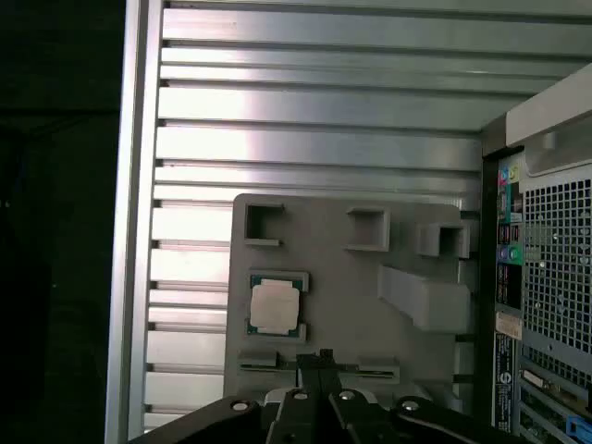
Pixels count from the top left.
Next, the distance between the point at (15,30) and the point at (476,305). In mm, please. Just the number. 1579
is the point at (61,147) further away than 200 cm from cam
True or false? false
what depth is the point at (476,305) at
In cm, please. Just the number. 35.1
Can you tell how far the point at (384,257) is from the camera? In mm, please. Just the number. 349
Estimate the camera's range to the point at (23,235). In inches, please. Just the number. 47.3
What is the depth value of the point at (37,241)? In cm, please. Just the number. 120.1
